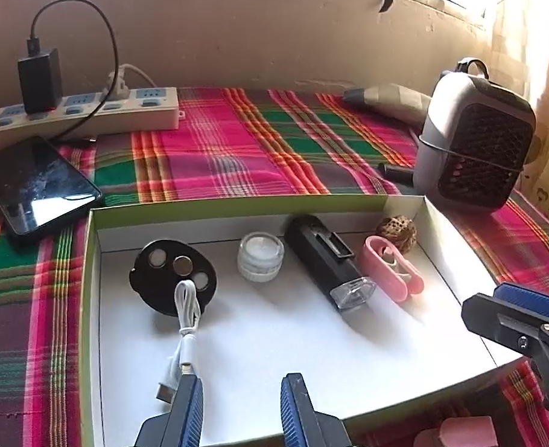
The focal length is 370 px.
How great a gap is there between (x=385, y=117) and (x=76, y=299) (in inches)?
18.70

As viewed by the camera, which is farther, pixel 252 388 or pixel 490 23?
pixel 490 23

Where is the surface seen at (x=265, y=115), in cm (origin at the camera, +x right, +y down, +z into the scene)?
(-0.9, -13.4, 44.9)

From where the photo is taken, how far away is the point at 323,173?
34.8 cm

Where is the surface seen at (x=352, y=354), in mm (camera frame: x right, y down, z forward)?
(44, 71, 194)

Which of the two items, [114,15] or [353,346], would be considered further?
[114,15]

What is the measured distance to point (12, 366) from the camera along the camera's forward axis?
14.9 cm

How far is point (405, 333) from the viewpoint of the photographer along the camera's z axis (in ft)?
0.70

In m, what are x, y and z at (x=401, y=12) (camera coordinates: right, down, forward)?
(0.218, -0.365, 0.536)

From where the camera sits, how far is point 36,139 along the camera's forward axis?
1.040 ft

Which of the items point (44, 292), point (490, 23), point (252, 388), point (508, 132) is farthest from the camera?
point (490, 23)

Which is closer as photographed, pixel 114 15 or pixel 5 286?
pixel 5 286

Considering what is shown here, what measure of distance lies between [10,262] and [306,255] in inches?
7.80

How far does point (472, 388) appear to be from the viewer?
6.69 inches

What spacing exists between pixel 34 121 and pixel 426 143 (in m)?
0.39

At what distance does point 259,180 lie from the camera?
0.32 metres

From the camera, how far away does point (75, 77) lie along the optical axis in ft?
1.48

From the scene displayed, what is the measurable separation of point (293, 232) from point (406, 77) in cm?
52.0

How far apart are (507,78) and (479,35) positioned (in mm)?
168

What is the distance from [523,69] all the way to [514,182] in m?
0.29

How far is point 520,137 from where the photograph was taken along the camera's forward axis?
11.61 inches

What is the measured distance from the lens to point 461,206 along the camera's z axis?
0.34 m

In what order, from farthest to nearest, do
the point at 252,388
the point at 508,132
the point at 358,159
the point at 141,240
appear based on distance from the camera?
the point at 358,159 > the point at 508,132 > the point at 141,240 > the point at 252,388
